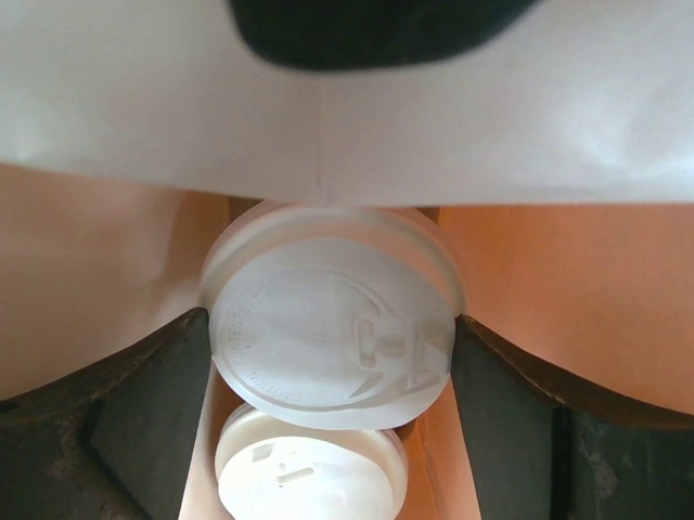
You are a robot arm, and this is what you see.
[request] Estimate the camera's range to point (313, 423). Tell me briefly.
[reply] Depth: 15 centimeters.
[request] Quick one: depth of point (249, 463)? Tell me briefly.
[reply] It's about 16 centimeters away.
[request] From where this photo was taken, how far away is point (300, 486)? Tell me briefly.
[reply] Roughly 16 centimeters from the viewpoint.
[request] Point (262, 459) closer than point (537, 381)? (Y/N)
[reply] N
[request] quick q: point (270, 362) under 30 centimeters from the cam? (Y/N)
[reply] Y
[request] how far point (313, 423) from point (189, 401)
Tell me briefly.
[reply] I get 4 centimeters.
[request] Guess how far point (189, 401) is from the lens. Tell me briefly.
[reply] It's 12 centimeters away.
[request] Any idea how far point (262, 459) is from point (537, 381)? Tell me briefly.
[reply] Best guess: 11 centimeters.
